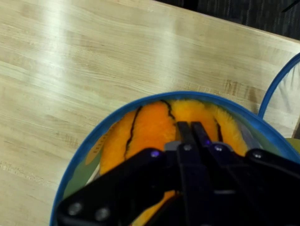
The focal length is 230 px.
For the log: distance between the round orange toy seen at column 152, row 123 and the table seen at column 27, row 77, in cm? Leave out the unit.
42.5
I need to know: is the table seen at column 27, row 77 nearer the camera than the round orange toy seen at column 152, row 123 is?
no
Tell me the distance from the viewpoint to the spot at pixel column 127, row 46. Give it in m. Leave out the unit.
0.458
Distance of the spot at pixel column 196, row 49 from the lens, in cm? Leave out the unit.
44.0
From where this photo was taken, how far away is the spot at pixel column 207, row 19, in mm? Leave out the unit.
433
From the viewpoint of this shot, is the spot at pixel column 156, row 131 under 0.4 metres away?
yes
